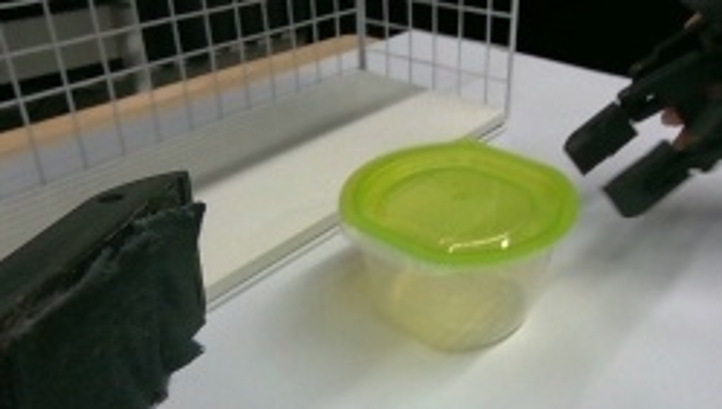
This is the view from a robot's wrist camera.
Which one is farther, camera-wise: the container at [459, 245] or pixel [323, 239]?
Pixel [323, 239].
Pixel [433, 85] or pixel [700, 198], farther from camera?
Pixel [433, 85].
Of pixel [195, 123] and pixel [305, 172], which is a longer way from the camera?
Pixel [195, 123].
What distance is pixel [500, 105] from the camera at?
Approximately 52.9 centimeters.
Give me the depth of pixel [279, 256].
Approximately 34.5 centimeters.
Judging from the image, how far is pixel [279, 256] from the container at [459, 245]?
Approximately 12.1 centimeters.
